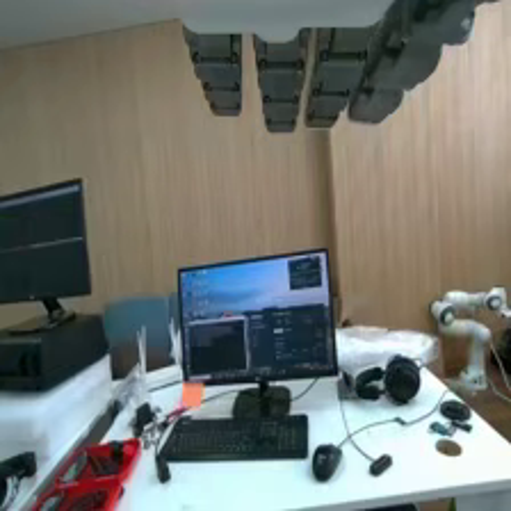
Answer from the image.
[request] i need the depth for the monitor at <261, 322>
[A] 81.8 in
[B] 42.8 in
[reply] B
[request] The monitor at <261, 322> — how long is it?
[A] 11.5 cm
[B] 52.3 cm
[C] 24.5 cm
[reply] B
